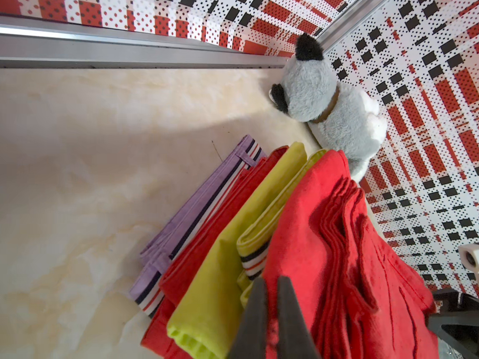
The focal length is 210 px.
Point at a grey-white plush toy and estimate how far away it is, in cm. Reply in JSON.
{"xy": [339, 111], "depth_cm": 38.7}
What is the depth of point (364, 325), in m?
0.138
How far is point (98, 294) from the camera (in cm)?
15.6
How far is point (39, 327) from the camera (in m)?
0.133
